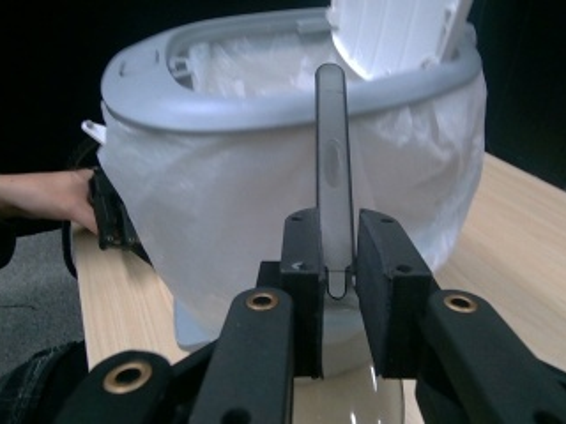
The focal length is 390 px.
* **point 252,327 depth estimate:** 0.064 metres
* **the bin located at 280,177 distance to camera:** 0.175 metres
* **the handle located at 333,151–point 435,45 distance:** 0.112 metres
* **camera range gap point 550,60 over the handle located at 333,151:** 1.217 metres
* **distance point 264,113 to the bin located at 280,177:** 0.029 metres
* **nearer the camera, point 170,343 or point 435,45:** point 435,45
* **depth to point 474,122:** 0.197 metres
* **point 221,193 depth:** 0.180 metres
